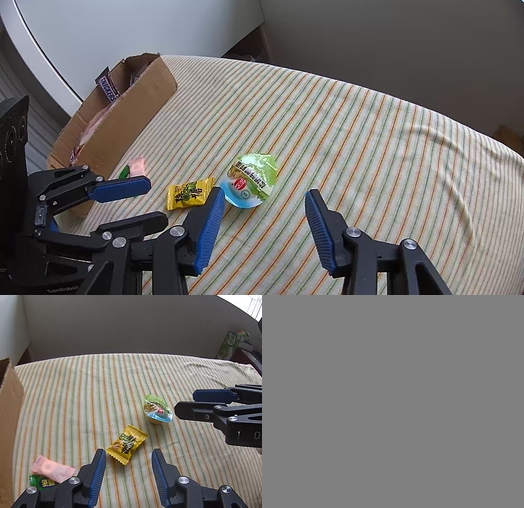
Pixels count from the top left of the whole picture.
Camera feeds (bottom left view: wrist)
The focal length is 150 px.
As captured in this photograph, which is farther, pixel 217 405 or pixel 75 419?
pixel 75 419

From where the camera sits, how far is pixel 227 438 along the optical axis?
84mm

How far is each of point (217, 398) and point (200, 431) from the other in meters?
0.053

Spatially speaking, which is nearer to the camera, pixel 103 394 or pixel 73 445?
pixel 73 445

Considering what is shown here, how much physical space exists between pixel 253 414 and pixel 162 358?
0.759ft

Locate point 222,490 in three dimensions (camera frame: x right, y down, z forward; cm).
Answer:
(5.1, 4.7, 5.8)

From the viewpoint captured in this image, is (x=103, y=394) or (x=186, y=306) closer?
(x=103, y=394)

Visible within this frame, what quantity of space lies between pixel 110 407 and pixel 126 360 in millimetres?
112

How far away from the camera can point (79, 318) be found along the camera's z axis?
53.5cm

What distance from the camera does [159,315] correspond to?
600mm

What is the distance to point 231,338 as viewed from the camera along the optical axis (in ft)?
2.261

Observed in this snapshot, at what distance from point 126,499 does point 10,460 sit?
5.38 inches

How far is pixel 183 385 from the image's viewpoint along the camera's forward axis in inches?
9.55

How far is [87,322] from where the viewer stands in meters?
0.561

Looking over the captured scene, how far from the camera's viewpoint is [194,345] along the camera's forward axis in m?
0.769

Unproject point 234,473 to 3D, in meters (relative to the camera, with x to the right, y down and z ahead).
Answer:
(0.144, 0.095, 0.147)

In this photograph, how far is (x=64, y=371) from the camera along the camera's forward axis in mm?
224
